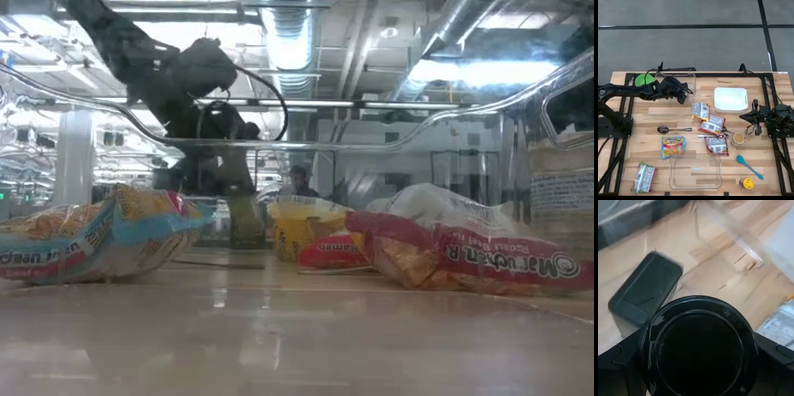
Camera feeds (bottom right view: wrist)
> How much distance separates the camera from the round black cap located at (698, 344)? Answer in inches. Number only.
2.7
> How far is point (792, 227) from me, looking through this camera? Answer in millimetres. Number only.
228
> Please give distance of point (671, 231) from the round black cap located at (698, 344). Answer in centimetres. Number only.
22.7
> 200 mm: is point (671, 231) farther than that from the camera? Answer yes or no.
yes
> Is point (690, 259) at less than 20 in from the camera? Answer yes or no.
yes
